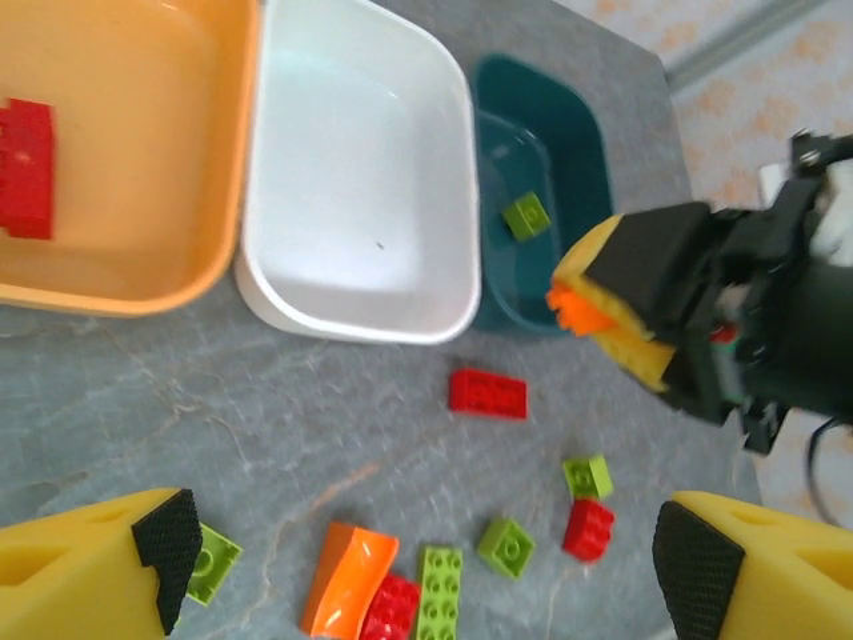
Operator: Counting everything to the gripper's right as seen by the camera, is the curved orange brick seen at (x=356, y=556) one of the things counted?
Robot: No.
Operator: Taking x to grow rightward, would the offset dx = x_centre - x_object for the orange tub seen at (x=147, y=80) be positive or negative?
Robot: Positive.
